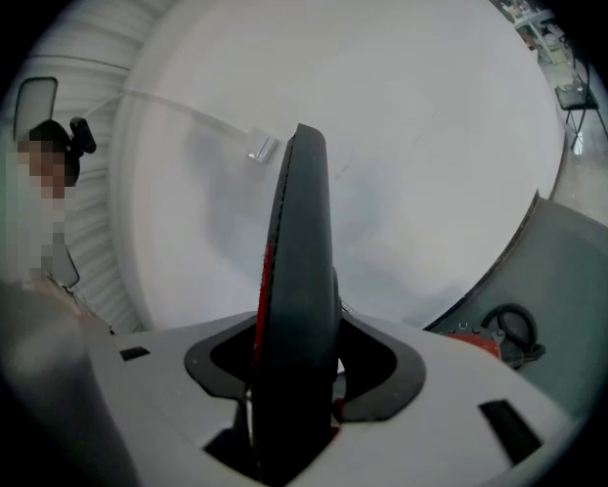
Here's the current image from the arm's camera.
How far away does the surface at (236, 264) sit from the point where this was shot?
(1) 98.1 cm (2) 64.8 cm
2

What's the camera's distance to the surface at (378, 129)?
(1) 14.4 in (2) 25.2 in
1

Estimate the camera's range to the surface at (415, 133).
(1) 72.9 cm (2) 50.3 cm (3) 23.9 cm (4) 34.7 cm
4

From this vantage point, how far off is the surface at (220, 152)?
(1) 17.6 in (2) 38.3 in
1

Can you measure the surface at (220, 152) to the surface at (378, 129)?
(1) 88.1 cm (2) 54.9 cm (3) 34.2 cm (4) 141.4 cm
2

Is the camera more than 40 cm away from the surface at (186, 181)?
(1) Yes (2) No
1

